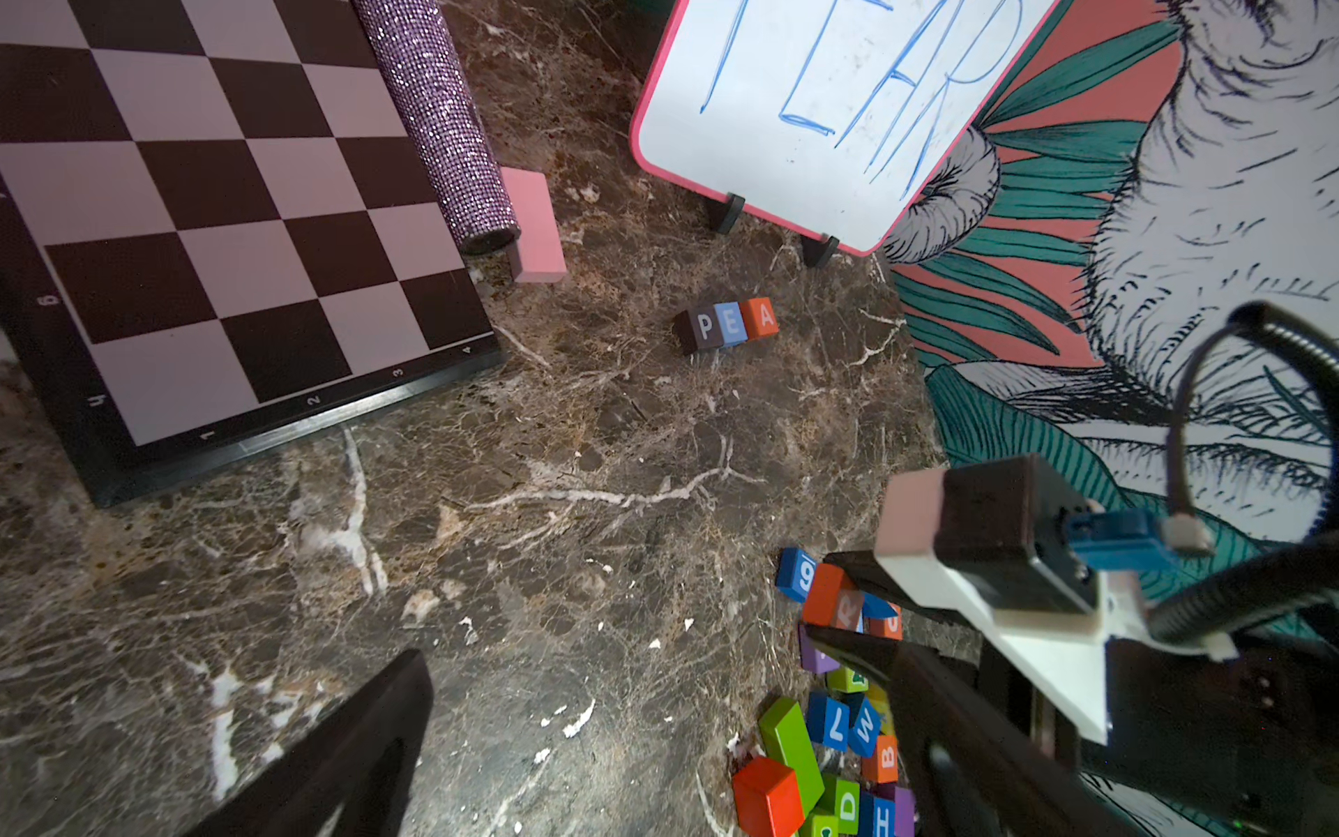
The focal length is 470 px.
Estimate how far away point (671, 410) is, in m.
0.33
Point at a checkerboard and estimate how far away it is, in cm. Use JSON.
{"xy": [234, 277], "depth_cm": 17.3}
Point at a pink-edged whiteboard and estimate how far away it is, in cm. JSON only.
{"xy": [806, 106], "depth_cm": 35.5}
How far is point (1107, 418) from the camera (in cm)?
51.3
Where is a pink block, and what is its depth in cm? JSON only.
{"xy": [537, 251], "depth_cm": 27.1}
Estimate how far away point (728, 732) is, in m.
0.30
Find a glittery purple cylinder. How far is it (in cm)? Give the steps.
Position in the image: (453, 146)
Edges: (408, 132), (474, 104)
Apparent size = √((474 - 408)² + (132 - 104)²) = 72 px
Real size ≈ 3.5 cm
Depth = focal length · real size / apparent size = 470 · 3.5 / 72 = 22.8 cm
